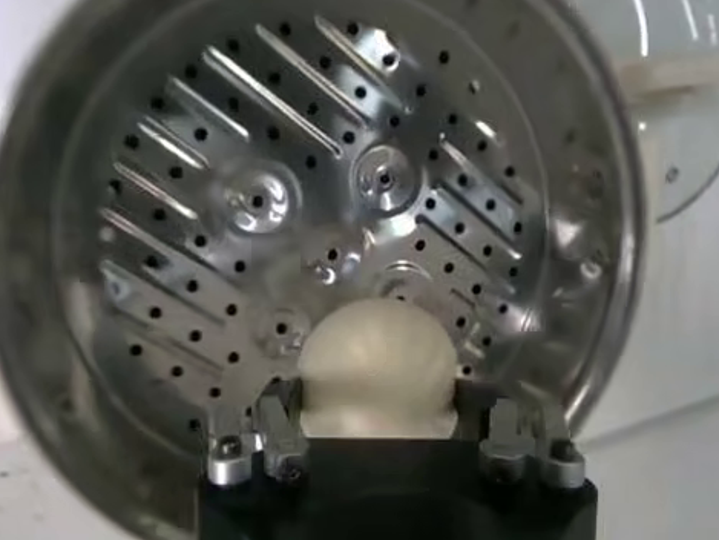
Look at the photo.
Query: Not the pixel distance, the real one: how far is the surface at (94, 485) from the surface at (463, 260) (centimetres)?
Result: About 21.7 cm
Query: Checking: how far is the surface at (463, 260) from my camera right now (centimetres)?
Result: About 29.8 cm
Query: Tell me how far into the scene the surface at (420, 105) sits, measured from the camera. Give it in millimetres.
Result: About 276 mm
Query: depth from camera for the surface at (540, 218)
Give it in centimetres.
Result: About 30.3 cm
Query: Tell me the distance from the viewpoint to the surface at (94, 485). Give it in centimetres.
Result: About 20.5 cm
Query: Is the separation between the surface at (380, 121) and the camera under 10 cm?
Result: No
